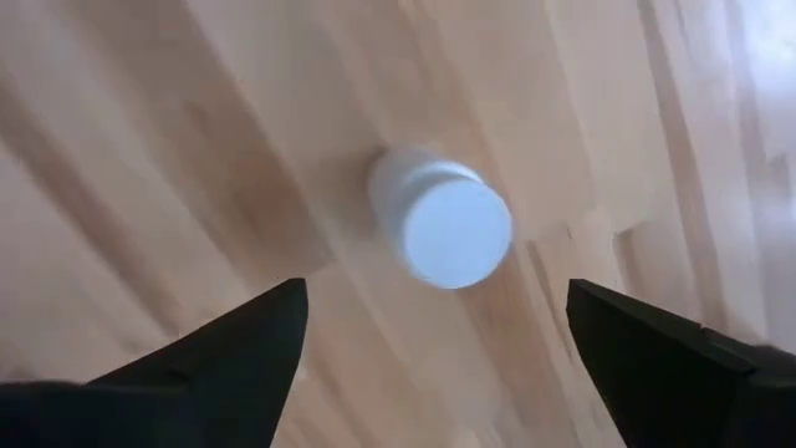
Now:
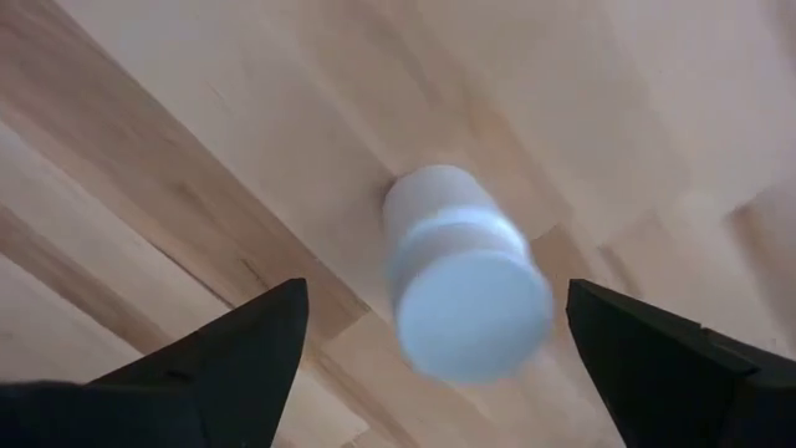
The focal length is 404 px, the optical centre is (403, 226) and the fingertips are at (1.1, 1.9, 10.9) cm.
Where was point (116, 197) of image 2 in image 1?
[135, 106]
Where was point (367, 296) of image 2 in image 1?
[339, 247]
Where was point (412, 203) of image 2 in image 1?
[405, 160]
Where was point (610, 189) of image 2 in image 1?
[541, 196]
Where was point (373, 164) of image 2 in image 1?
[369, 131]
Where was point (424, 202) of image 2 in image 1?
[420, 159]
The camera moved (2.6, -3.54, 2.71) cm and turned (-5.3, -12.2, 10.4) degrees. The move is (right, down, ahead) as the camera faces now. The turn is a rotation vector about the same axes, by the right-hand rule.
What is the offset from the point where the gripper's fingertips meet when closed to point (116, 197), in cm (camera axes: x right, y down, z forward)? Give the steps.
Same point in image 1: (135, 106)
Lens distortion: small
With the camera's turn undone = (135, 106) rotated by (5.3, 12.2, -10.4) degrees = (222, 120)
Disparity in x = 222 − 116 = 106 px
Pixels from centre = 222 − 403 = -181 px
Depth = (focal length × move right − pixels from centre × move ahead) ÷ disparity = (404 × 2.6 − (-181) × 2.71) ÷ 106 = (1050.4 − (-490.51)) ÷ 106 = 1540.91 ÷ 106 = 14.5 cm
Right of the camera ≈ -10.5 cm
Down from the camera ≈ -1.0 cm
From the fingertips = (right, down, depth) − fingertips = (-10.5, -1.0, 14.5) − (1.1, 1.9, 10.9) = (-11.6, -2.9, 3.6) cm
Would the fingertips close on that exact spot? no
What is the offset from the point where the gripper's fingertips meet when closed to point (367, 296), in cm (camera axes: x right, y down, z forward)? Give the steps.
Same point in image 1: (339, 247)
Lens distortion: small
With the camera's turn undone = (339, 247) rotated by (5.3, 12.2, -10.4) degrees = (427, 213)
Disparity in y = 213 − 296 = -83 px
Pixels from centre = 213 − 226 = -13 px
Depth = (focal length × move down − pixels from centre × move ahead) ÷ disparity = (404 × (-3.54) − (-13) × 2.71) ÷ (-83) = (-1430.16 − (-35.23)) ÷ (-83) = -1394.93 ÷ (-83) = 16.8 cm
Right of the camera = (x − centre x) × depth ÷ focal length = (367 − 403) × 16.8 ÷ 404 = -1.5 cm
Down from the camera = (y − centre y) × depth ÷ focal length = (296 − 226) × 16.8 ÷ 404 = 2.9 cm
From the fingertips = (right, down, depth) − fingertips = (-1.5, 2.9, 16.8) − (1.1, 1.9, 10.9) = (-2.6, 1.0, 5.9) cm
Would the fingertips close on that exact spot? no
